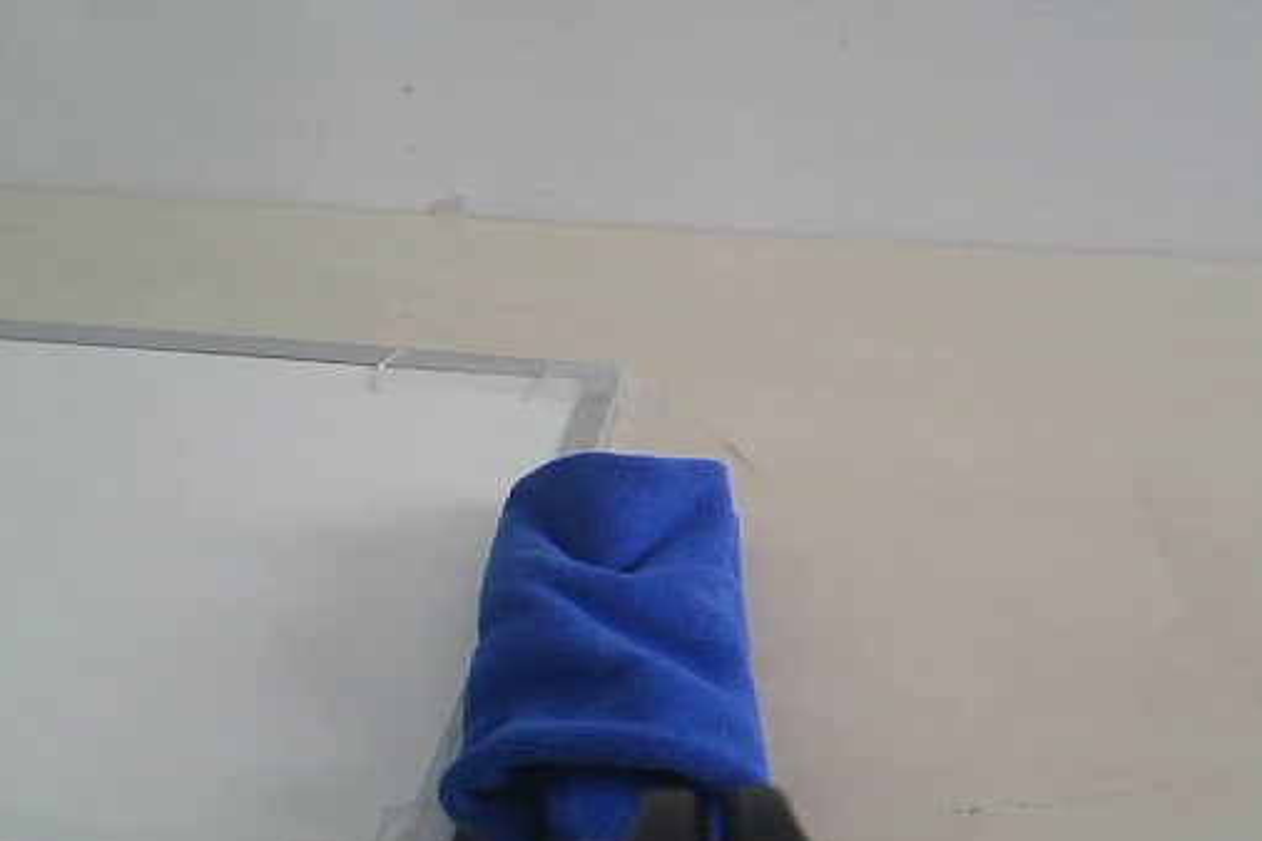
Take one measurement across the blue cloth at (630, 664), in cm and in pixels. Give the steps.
Physical size: about 7.3 cm
Endpoints: (471, 664), (747, 664)
Apparent size = 747 - 471 = 276 px
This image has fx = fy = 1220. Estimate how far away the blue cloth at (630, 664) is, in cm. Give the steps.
Distance from the camera = focal length * physical size / apparent size = 1220 * 7.3 / 276 = 32.3 cm
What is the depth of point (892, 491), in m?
0.47
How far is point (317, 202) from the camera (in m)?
0.68
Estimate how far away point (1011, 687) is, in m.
0.38
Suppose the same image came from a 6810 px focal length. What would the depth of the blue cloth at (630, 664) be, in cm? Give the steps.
Distance from the camera = focal length * physical size / apparent size = 6810 * 7.3 / 276 = 180.1 cm
